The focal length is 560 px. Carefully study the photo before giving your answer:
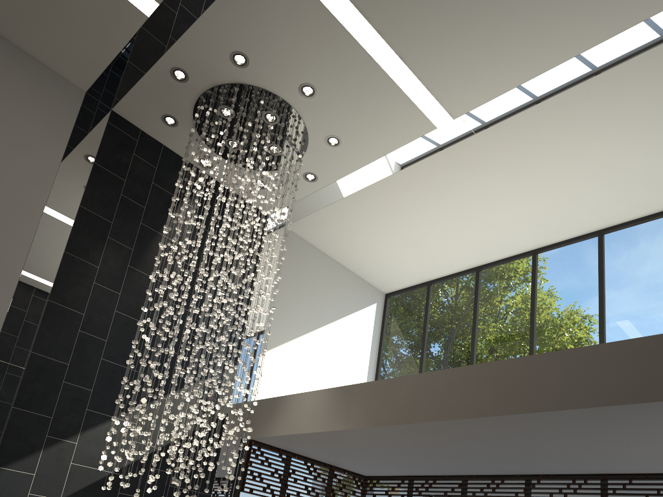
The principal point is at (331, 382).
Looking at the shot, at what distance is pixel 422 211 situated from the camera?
7.24 m

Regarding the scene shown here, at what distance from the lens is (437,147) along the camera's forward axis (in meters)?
6.15

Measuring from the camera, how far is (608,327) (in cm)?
662

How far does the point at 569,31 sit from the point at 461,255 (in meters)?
3.56

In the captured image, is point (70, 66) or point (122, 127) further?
point (122, 127)

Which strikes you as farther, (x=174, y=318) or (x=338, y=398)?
(x=338, y=398)

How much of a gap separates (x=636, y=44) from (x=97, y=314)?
220 inches

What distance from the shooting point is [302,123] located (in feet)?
20.0

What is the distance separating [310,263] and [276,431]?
2894 millimetres

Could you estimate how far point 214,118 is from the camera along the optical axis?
6.18 metres

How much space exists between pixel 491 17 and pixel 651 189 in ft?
9.63

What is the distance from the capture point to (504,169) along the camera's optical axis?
20.7 ft

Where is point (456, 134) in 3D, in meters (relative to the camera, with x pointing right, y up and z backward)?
(1.33, 2.64, -5.92)

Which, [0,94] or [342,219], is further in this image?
[342,219]

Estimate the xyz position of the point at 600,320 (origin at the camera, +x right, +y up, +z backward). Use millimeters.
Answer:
(3224, 742, -6692)

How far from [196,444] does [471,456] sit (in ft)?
9.80

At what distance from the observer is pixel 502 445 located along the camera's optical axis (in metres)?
5.51

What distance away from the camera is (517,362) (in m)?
4.65

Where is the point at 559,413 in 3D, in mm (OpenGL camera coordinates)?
(1761, -237, -4321)

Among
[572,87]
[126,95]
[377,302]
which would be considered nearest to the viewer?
[572,87]

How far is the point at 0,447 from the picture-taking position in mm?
5090

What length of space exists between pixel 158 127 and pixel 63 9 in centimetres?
147

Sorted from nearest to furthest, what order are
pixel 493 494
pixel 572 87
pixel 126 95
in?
pixel 572 87 < pixel 126 95 < pixel 493 494
